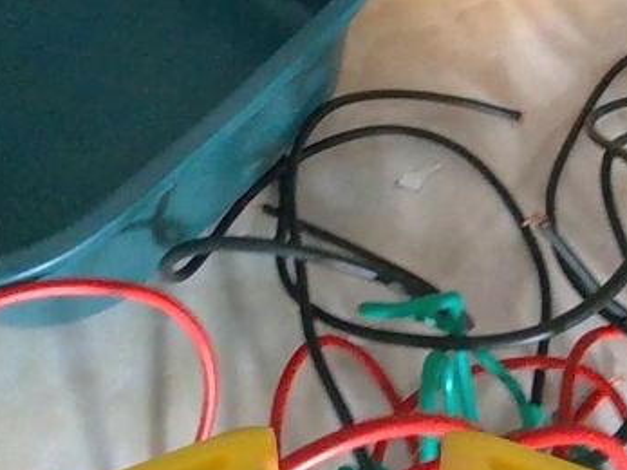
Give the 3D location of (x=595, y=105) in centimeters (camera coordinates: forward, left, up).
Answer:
(22.9, -9.3, 4.3)

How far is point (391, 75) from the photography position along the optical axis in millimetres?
235

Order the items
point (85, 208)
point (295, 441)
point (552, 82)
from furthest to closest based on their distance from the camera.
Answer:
point (552, 82)
point (85, 208)
point (295, 441)

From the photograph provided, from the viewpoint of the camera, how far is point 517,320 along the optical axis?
20.1 centimetres

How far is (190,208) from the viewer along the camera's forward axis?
7.22 inches

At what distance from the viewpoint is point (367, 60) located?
238 mm

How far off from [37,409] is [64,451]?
14mm

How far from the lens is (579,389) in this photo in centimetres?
19.1

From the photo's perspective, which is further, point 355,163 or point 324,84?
point 355,163

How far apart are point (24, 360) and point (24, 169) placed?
2.30 inches

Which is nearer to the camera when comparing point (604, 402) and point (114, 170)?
point (604, 402)

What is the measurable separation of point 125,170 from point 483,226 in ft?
0.36

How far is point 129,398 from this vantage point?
19.4 cm

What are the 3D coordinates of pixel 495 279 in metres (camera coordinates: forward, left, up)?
(0.206, -0.053, -0.013)

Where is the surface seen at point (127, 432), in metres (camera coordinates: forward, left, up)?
(0.190, 0.048, -0.051)

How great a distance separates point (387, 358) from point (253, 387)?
0.122 feet

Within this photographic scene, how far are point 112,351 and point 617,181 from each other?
159 millimetres

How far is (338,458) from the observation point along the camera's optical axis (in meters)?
0.18

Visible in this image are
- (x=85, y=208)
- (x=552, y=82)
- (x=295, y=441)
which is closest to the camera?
(x=295, y=441)

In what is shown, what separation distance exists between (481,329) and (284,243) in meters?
0.07

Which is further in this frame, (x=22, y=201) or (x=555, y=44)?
(x=555, y=44)

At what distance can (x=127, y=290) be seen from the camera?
0.490ft

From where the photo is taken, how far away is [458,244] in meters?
0.21
